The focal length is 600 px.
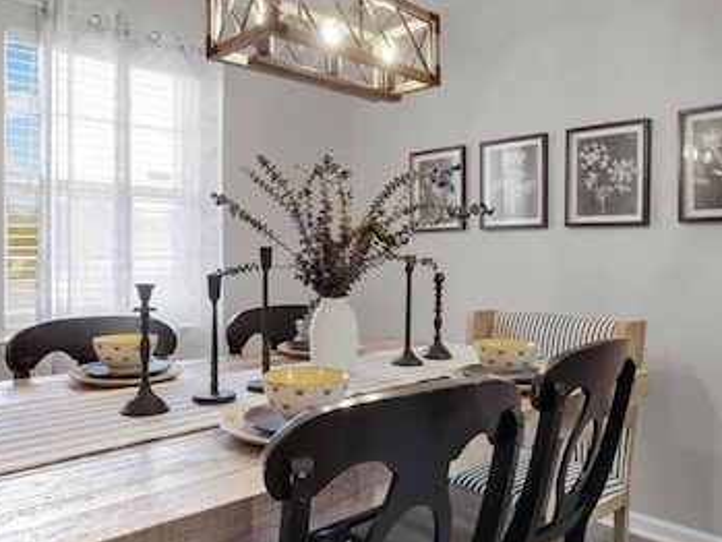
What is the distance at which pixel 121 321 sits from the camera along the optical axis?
2.11 m

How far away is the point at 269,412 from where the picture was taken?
132cm

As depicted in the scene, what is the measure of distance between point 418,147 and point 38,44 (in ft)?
6.56

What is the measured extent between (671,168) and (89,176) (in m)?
2.57

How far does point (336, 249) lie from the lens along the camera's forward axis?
5.40 feet

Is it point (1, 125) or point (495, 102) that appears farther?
point (495, 102)

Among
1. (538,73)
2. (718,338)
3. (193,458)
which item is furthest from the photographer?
(538,73)

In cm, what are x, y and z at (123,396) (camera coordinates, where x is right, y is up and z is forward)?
(-63, -33, 157)

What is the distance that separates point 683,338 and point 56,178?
2.78m

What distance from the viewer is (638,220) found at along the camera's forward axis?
264 centimetres

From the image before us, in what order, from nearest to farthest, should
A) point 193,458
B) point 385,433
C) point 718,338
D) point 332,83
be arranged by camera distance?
point 385,433 → point 193,458 → point 332,83 → point 718,338

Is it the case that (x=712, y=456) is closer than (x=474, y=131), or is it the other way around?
(x=712, y=456)

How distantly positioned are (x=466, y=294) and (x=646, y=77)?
52.9 inches

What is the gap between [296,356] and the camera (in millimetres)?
2102

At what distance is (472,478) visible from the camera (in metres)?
1.84

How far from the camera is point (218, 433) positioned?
130 centimetres

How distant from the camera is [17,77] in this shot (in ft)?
8.53

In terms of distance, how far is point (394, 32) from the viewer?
6.16 ft

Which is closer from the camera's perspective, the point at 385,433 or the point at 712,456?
the point at 385,433

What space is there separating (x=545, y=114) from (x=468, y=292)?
0.99 m

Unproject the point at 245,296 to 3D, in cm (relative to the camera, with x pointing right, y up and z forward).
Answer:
(-65, -15, 333)

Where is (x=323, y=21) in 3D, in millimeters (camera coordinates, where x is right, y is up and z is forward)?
(-104, 684, 1654)

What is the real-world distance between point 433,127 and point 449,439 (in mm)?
2824
